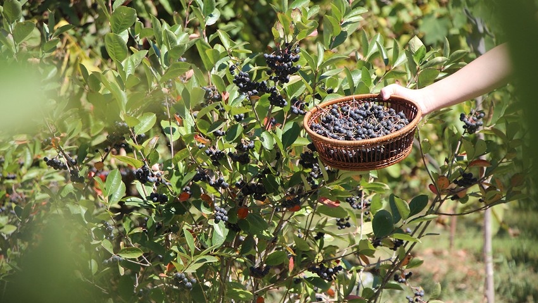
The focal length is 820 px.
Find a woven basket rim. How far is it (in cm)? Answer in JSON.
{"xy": [369, 140], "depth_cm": 159.6}
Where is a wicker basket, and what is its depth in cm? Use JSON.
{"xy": [366, 147], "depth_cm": 161.4}
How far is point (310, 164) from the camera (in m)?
1.80
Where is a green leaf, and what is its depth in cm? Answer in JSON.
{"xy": [114, 187], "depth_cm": 180.1}
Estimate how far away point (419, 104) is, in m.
1.75
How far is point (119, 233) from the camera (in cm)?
186.8
